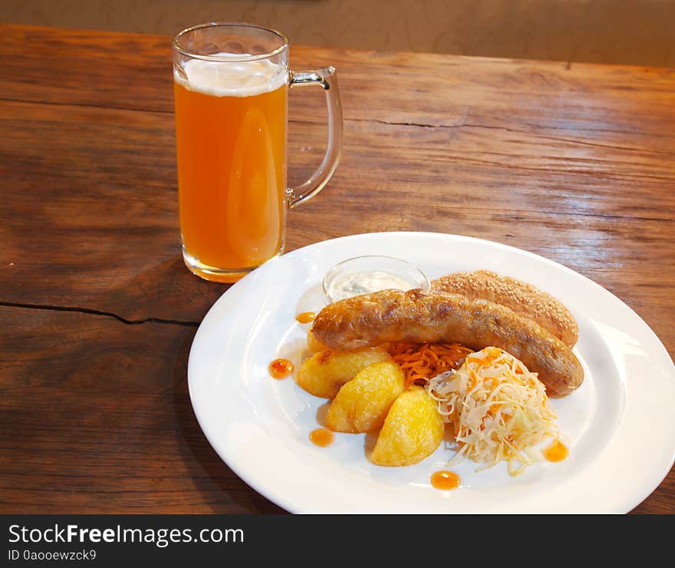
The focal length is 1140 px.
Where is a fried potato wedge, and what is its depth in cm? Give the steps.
Location: (335, 369)
Edges: (297, 383), (385, 351)
Span in the image = sqrt((385 - 297)^2 + (383 - 351)^2) = 94 px
Real span ≈ 5.7 cm
Depth = focal length * real span / span in the image = 1140 * 5.7 / 94 = 69.1 cm
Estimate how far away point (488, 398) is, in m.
0.668
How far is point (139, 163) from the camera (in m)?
0.960
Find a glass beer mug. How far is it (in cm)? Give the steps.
Location: (239, 144)
Edges: (235, 280), (244, 24)
Span in the image = sqrt((244 - 235)^2 + (280 - 24)^2) = 256 px
Real span ≈ 17.2 cm
Depth = focal length * real span / span in the image = 1140 * 17.2 / 256 = 76.6 cm
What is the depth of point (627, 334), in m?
0.745
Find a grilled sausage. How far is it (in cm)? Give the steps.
Location: (447, 328)
Edges: (325, 307), (576, 358)
Span in the image = sqrt((576 - 325)^2 + (358 - 307)^2) = 256 px
Real span ≈ 15.6 cm
Depth = focal length * real span / span in the image = 1140 * 15.6 / 256 = 69.5 cm
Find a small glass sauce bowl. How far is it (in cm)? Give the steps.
Location: (371, 277)
Edges: (322, 282), (423, 272)
Span in the image = sqrt((423 - 322)^2 + (282 - 272)^2) = 101 px
Real span ≈ 7.0 cm
Depth = focal length * real span / span in the image = 1140 * 7.0 / 101 = 79.0 cm
